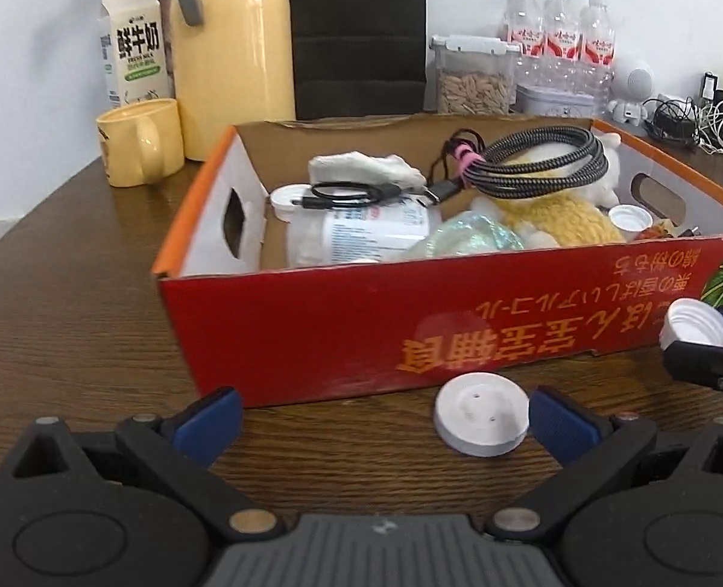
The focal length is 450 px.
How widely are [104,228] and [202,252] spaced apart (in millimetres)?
230

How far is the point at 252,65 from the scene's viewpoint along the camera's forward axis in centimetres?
42.2

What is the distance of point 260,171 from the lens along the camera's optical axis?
35.3cm

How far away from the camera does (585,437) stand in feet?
0.316

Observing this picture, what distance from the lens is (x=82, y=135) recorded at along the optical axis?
0.685 meters

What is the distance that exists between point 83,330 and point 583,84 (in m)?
0.711

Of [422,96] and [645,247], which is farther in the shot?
[422,96]

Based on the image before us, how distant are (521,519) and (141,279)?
0.934ft

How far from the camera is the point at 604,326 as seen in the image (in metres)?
0.192

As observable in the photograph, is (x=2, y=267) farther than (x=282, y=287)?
Yes

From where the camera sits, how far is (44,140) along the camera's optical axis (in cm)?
68.3

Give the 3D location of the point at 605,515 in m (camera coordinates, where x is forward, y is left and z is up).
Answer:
(0.055, -0.037, -0.034)

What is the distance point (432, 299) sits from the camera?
164mm

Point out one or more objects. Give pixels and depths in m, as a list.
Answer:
- flat white plastic disc [479, 414]: 0.175 m
- brown wooden table [58, 311]: 0.254 m

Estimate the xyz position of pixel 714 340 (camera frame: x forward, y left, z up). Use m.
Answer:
(0.163, -0.165, -0.024)

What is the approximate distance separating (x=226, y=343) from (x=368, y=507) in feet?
0.265

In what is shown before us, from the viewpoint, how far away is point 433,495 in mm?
156

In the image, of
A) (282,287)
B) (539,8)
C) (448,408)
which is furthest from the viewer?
(539,8)
